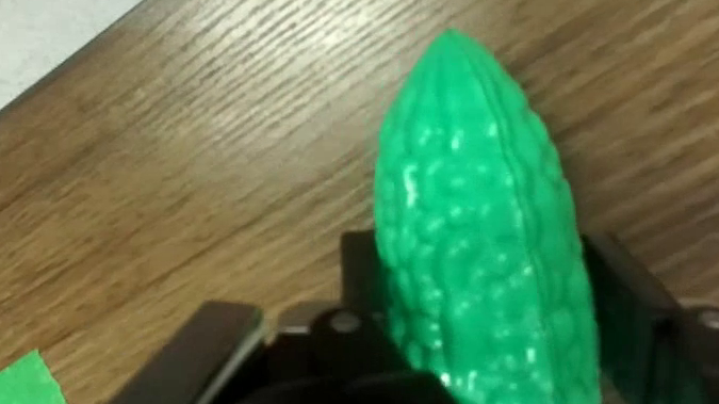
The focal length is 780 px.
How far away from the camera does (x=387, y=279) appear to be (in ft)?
0.49

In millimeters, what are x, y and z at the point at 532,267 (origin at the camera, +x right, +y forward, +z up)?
(31, 140, -12)

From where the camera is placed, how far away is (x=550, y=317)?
140 millimetres

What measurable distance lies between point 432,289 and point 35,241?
117 mm

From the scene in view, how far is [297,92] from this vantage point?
18.5cm

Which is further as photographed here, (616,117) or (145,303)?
(145,303)

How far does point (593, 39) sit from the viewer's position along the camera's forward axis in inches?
6.67

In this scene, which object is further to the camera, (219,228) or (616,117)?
(219,228)

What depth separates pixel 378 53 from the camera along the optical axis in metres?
0.18

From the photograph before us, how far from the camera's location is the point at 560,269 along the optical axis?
5.69 inches

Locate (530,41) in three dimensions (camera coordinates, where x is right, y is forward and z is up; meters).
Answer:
(0.038, 0.172, 0.035)

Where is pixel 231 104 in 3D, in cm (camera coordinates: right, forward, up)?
(-3.1, 18.9, 2.4)

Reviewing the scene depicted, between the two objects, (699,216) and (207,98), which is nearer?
(699,216)

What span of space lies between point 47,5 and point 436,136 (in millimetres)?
892

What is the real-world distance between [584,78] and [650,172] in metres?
0.03

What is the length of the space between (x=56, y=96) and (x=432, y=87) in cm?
10.4

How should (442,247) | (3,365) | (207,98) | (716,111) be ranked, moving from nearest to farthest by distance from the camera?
(442,247) < (716,111) < (207,98) < (3,365)

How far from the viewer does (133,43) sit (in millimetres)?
193

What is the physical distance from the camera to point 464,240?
14.3cm

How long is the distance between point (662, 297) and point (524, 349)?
0.03 m

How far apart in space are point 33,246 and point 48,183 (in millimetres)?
18

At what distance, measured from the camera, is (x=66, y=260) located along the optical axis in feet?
0.67

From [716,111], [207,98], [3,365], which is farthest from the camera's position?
[3,365]
